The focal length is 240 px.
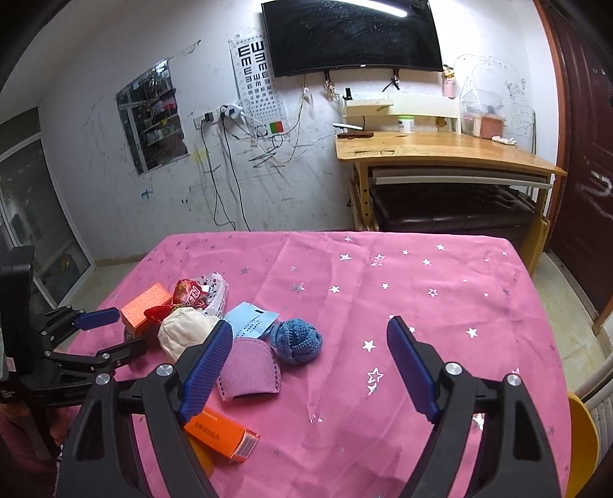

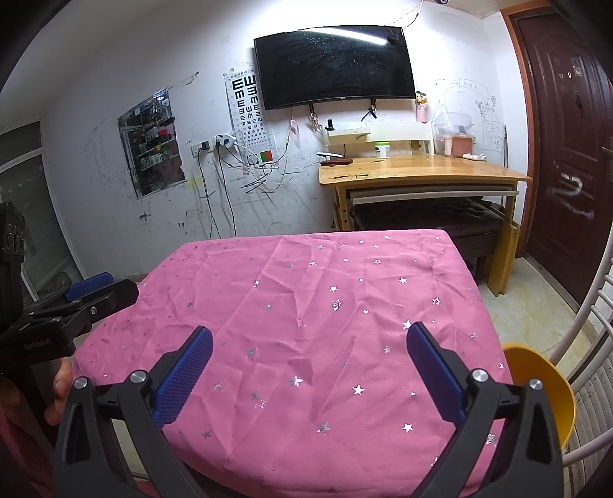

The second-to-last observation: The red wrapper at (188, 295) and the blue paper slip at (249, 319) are 6.3 cm apart.
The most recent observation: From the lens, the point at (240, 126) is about 133.6 cm away.
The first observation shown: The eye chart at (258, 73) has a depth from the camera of 102.6 cm.
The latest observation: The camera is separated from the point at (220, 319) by 28.0 cm.
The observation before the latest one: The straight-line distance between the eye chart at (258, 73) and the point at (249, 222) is 103.5 cm.
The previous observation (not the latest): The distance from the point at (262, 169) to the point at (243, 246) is 123.9 cm.
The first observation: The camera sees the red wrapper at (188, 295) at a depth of 19.6 cm.
